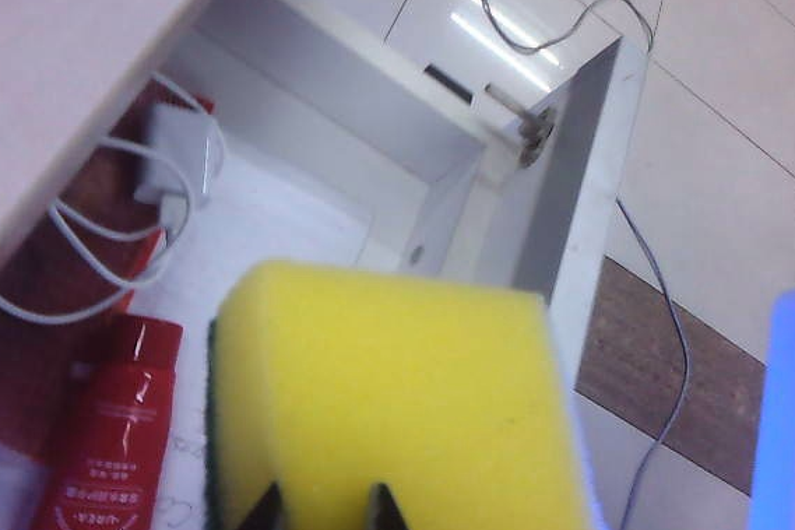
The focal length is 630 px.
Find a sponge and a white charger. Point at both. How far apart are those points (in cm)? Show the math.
Sponge: at (408, 421), depth ≈ 11.0 cm
White charger: at (182, 154), depth ≈ 32.7 cm
Gap in the image plane ≈ 13.4 cm
Depth gap = 32.7 - 11.0 = 21.7 cm
Total distance = √(gap in the image plane² + depth gap²) = √(13.4² + 21.7²) = 25.5 cm
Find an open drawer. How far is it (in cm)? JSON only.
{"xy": [569, 196], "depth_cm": 30.1}
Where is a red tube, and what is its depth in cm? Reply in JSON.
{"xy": [108, 455], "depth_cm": 27.5}
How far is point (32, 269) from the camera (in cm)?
27.4
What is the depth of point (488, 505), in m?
0.110
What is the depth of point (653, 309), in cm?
131.9
